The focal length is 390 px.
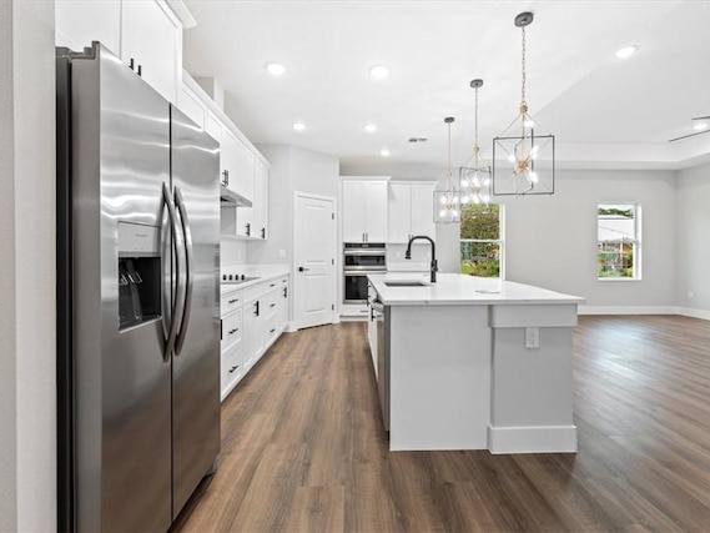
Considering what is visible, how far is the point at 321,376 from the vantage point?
373 centimetres

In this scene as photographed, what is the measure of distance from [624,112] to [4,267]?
633 cm

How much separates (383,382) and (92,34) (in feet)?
7.54

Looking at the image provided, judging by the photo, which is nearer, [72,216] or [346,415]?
[72,216]

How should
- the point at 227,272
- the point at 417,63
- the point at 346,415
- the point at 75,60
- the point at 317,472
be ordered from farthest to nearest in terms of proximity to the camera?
1. the point at 227,272
2. the point at 417,63
3. the point at 346,415
4. the point at 317,472
5. the point at 75,60

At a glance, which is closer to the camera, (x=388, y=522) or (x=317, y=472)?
(x=388, y=522)

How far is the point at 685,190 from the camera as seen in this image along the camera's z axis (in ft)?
23.3

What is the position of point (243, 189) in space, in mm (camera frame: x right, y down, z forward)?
(-1323, -927, 4706)

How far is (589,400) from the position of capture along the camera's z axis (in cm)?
299

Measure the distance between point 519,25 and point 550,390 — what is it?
259 centimetres

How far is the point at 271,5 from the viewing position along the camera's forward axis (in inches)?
108

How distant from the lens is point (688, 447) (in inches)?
87.4

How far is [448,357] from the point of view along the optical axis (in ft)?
7.51

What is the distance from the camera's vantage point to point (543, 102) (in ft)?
14.7

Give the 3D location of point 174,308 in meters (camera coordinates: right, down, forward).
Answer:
(-0.69, 0.16, 1.51)

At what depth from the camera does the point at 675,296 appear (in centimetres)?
727

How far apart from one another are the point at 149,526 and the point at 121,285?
84cm

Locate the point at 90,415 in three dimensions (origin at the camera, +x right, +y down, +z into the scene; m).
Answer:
(-0.74, 0.42, 1.13)

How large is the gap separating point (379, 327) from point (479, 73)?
8.70 ft

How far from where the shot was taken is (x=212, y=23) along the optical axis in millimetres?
2948

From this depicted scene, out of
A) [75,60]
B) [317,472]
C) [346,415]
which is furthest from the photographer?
[346,415]

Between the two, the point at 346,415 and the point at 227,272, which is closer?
the point at 346,415

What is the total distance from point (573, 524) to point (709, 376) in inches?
120
